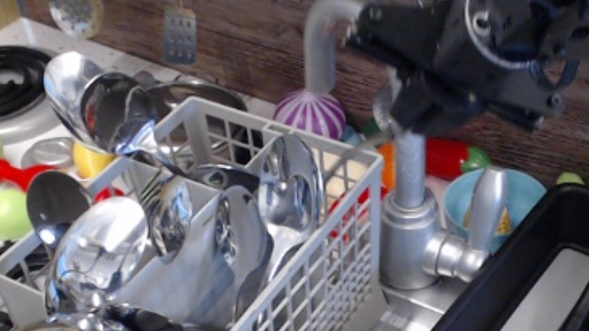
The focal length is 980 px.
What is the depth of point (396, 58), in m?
0.45
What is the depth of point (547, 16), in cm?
36.9
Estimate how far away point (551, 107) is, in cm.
45.9
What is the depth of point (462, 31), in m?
0.41
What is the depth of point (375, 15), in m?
0.43
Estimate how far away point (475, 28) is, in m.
0.40
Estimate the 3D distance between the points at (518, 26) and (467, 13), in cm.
2.9
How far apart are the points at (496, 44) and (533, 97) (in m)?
0.07
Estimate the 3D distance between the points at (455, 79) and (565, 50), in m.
0.07
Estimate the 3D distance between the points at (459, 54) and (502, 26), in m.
0.03
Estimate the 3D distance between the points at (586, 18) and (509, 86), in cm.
10.4
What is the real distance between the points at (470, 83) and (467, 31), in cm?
4.4
